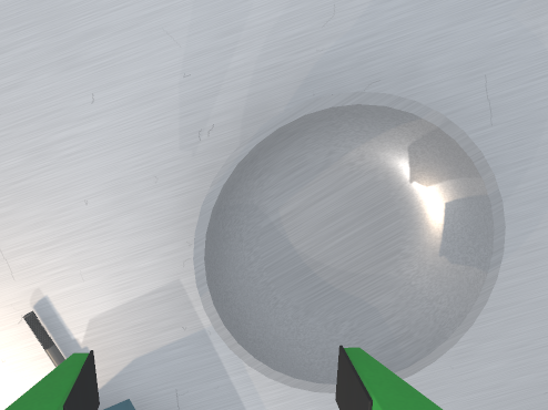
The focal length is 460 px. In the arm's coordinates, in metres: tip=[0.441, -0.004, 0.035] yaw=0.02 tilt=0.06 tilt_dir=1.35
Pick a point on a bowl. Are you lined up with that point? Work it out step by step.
Bowl: pixel (348, 238)
Where the gripper would land: (213, 317)
Gap right in the image ≈ 0.042 m
Gap up in the image ≈ 0.027 m
Image right, in the arm's axes = (cos(yaw), sin(yaw)) = (cos(0.02), sin(0.02)) = (1.000, 0.020)
Image up, in the arm's axes = (-sin(yaw), cos(yaw)) = (-0.020, 1.000)
Move = gap right × image right + gap up × image up = 0.042 × (1.000, 0.020) + 0.027 × (-0.020, 1.000) = (0.041, 0.028) m
New position = tip + move = (0.441, -0.004) + (0.041, 0.028) = (0.482, 0.024) m
Distance to move = √(0.041² + 0.028²) = 0.050 m
Lined up (within 0.02 m)? 0.050 ≥ 0.02, so no
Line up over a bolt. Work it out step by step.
Bolt: pixel (43, 338)
Where the gripper would land: (213, 317)
Gap right in the image ≈ -0.056 m
Gap up in the image ≈ -0.004 m
Image right, in the arm's axes = (cos(yaw), sin(yaw)) = (cos(0.02), sin(0.02)) = (1.000, 0.020)
Image up, in the arm's axes = (-sin(yaw), cos(yaw)) = (-0.020, 1.000)
Move = gap right × image right + gap up × image up = -0.056 × (1.000, 0.020) + (-0.004) × (-0.020, 1.000) = (-0.056, -0.005) m
New position = tip + move = (0.441, -0.004) + (-0.056, -0.005) = (0.385, -0.009) m
Distance to move = √((-0.056)² + (-0.005)²) = 0.056 m
Lined up before the move (within 0.02 m)? 0.056 ≥ 0.02, so no
